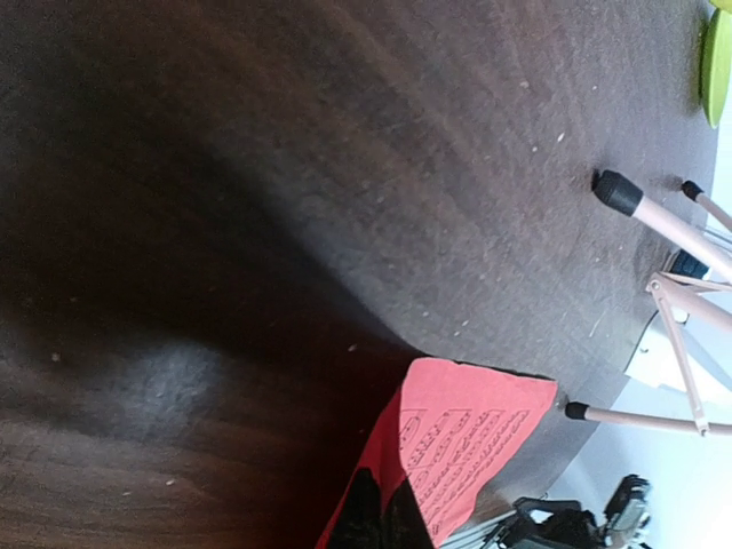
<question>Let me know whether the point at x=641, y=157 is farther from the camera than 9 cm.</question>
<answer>yes</answer>
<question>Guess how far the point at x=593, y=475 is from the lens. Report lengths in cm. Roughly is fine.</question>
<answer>68 cm</answer>
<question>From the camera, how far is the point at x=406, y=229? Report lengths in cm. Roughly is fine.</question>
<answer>12 cm</answer>
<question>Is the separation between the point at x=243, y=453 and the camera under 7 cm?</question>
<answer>no</answer>
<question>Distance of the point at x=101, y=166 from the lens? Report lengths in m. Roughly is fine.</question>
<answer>0.06 m</answer>
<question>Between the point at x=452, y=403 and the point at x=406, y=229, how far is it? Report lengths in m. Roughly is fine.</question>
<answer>0.11 m</answer>
